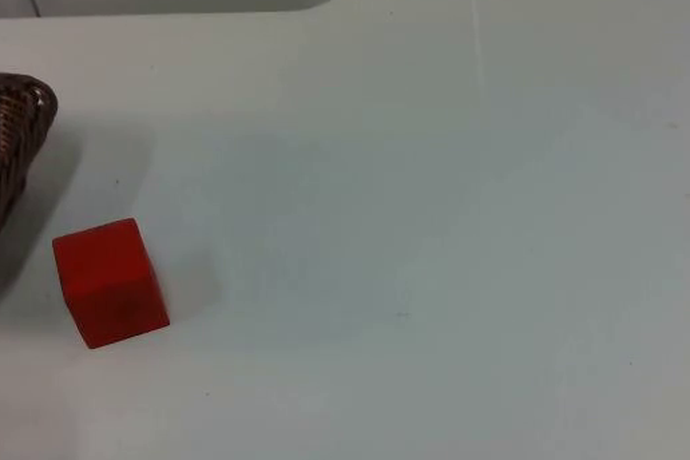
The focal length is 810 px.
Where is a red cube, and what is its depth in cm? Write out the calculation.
Position in the image: (111, 284)
Endpoints: (91, 227), (126, 338)
Apparent size = sqrt((126 - 91)^2 + (338 - 227)^2) = 116 px
True size ≈ 6.8 cm
Depth = focal length * true size / apparent size = 810 * 6.8 / 116 = 47.5 cm
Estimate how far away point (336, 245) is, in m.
0.535
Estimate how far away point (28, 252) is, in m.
0.539
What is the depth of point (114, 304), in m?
0.466
